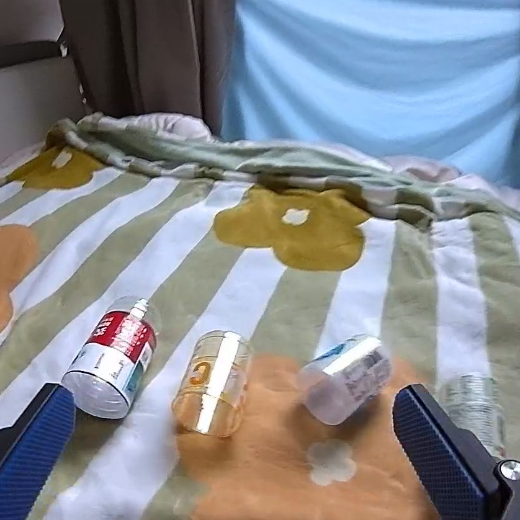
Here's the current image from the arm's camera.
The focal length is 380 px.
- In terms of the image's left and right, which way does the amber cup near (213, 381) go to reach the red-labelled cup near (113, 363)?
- Left
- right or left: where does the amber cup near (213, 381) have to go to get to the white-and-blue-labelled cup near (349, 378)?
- Right
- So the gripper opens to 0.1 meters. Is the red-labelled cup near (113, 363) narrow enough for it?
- Yes
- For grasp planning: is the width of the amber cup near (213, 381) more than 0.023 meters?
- Yes
